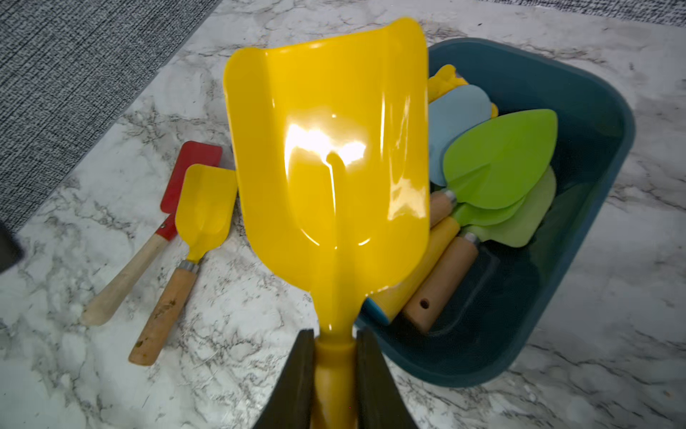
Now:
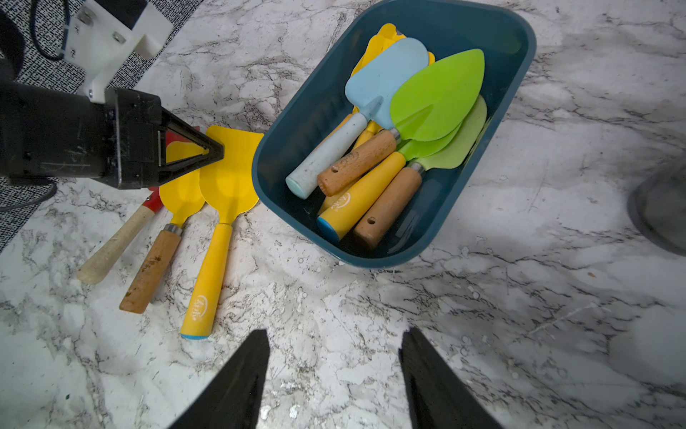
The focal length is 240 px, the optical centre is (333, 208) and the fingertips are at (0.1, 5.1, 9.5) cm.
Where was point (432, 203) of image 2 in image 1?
[486, 282]
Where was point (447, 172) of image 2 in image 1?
[508, 249]
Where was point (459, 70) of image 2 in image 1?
[527, 130]
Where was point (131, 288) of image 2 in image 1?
[142, 336]
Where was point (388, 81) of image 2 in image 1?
[443, 129]
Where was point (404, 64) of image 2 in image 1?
[463, 113]
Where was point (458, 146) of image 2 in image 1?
[523, 220]
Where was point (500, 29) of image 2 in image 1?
[584, 95]
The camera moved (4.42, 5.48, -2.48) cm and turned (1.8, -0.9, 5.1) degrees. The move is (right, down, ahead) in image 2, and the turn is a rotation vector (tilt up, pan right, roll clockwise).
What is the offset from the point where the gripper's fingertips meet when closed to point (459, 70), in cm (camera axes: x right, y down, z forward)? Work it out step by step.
In image 1: (527, 130)
Lens distortion: small
Corrected for the turn = (527, 130) rotated by (-1.8, 0.9, -5.1) degrees = (524, 120)
Disparity in x = 524 - 459 = 65 px
Pixels from centre = 524 - 333 = 191 px
Depth = (focal length · move right - pixels from centre · move ahead) / disparity = (240 · 4.42 - 191 · (-2.48)) / 65 = (1060.8 - (-473.68)) / 65 = 1534.48 / 65 = 23.6 cm
Right of the camera ≈ 12.4 cm
Down from the camera ≈ -12.7 cm
Offset = (right, down, depth) - fingertips = (12.4, -12.7, 23.6) - (0.1, 5.1, 9.5) = (12.3, -17.8, 14.1) cm
Is that point where the fingertips would close? no
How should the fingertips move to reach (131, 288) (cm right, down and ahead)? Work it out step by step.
In image 1: (142, 336)
Lens distortion: small
Corrected for the turn = (142, 336) rotated by (-1.8, 0.9, -5.1) degrees = (157, 361)
Disparity in y = 361 - 288 = 73 px
Pixels from centre = 361 - 208 = 153 px
Depth = (focal length · move down - pixels from centre · move ahead) / disparity = (240 · 5.48 - 153 · (-2.48)) / 73 = (1315.2 - (-379.44)) / 73 = 1694.64 / 73 = 23.2 cm
Right of the camera ≈ -19.5 cm
Down from the camera ≈ 7.3 cm
Offset = (right, down, depth) - fingertips = (-19.5, 7.3, 23.2) - (0.1, 5.1, 9.5) = (-19.6, 2.2, 13.7) cm
Is that point where the fingertips would close? no
